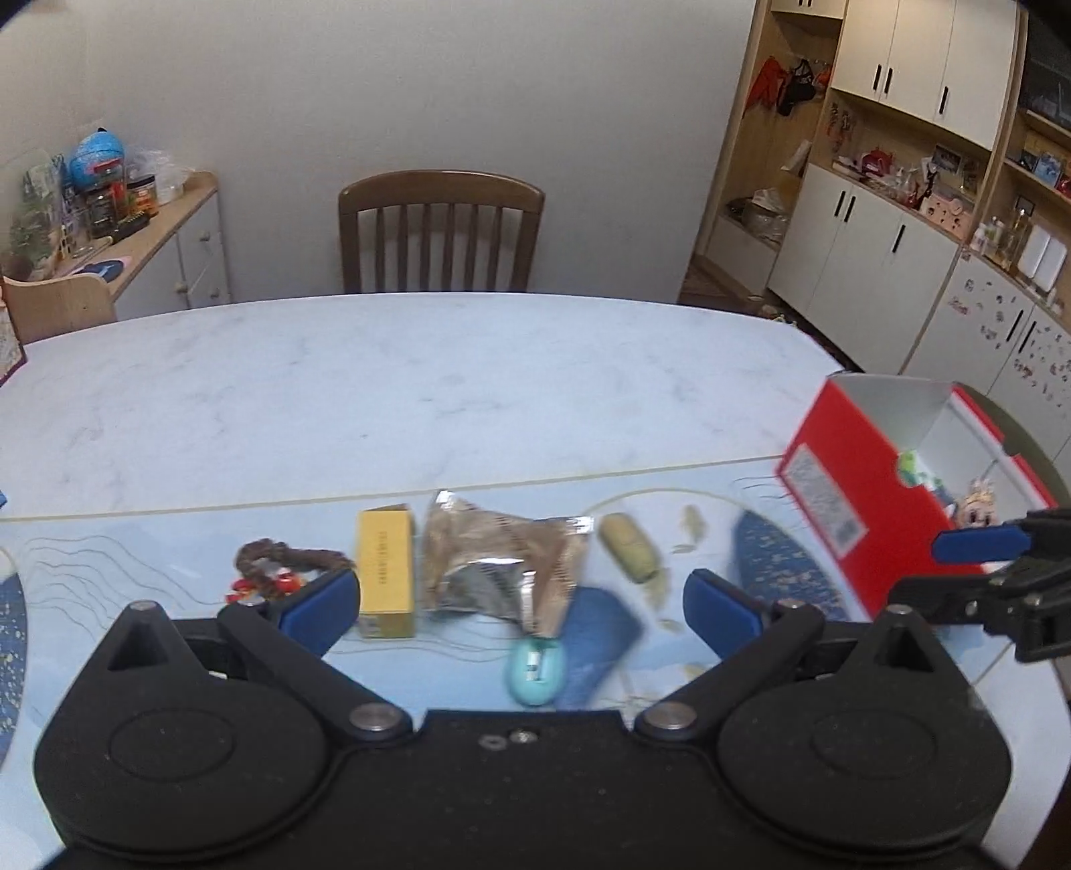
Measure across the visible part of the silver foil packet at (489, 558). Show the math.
Physical span ≈ 9.3 cm
Opposite edges: (423, 542), (578, 580)
Span in the image = √((578 - 423)² + (580 - 542)²) = 160 px
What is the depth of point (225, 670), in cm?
8.1
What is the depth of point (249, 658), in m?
0.073
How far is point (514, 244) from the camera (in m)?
1.113
